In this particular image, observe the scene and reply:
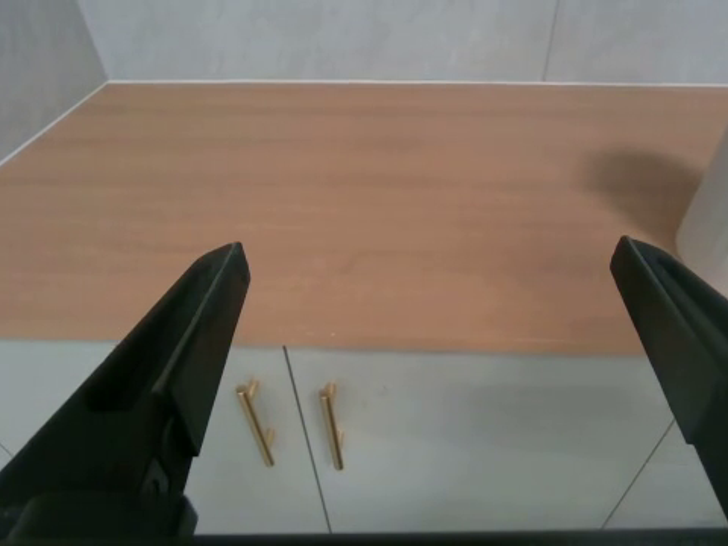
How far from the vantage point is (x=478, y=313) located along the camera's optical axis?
43.8 centimetres

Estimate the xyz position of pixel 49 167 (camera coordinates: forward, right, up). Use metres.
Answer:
(0.687, -0.426, 0.143)

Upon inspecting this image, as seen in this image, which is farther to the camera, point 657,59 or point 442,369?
point 657,59

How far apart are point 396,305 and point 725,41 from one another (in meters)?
0.774

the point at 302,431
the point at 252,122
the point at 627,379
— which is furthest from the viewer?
the point at 252,122

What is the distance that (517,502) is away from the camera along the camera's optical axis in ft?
2.184

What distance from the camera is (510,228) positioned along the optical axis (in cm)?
53.1

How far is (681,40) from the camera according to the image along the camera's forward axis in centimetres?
77.6

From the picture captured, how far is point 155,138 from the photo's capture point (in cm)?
73.6

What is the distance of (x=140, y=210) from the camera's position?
0.596 m

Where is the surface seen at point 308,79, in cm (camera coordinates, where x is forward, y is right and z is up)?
(88.4, -9.8, 34.6)

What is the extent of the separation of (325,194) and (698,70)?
0.706 m

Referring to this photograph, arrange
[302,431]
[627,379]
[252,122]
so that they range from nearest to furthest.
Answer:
[627,379]
[302,431]
[252,122]

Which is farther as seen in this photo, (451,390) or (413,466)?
(413,466)

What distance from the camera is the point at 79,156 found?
2.316 ft

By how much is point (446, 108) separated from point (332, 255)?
1.304 feet

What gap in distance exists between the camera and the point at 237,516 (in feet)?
2.528

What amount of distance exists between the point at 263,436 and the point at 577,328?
347 mm

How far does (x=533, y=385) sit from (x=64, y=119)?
81.0 centimetres

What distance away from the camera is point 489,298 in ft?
1.484

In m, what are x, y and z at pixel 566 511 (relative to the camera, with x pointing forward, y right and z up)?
(0.679, 0.291, -0.344)

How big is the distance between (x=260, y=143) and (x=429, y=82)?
0.344m

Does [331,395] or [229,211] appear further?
[229,211]
